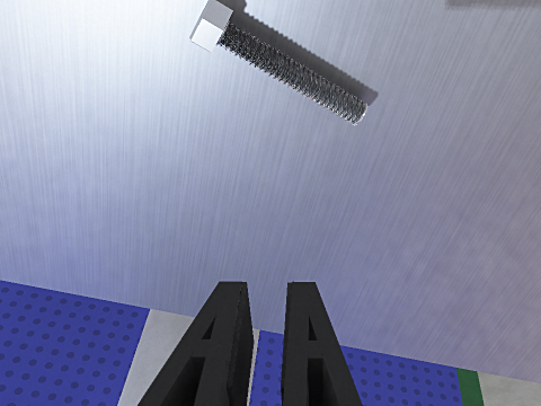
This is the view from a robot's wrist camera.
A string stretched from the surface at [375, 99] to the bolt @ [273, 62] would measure 44 mm.
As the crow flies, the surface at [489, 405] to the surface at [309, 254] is 1630 mm.
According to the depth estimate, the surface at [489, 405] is 1644 mm from the camera.
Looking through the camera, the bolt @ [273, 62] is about 194 mm away.
